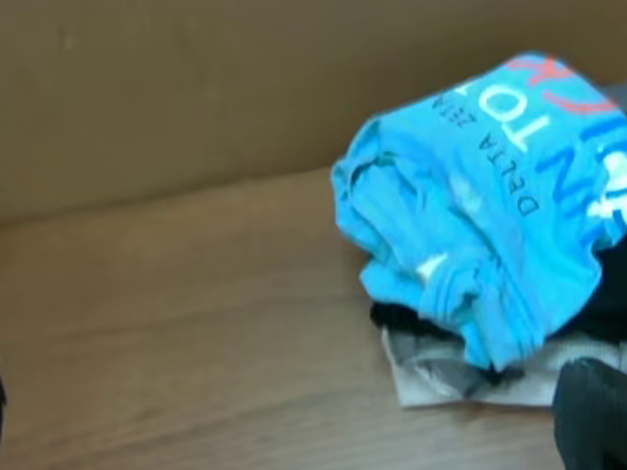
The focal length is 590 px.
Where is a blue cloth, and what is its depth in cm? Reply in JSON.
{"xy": [498, 179], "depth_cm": 45.1}
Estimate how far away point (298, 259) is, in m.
0.63
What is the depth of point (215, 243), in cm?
66.8
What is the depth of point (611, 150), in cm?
43.1
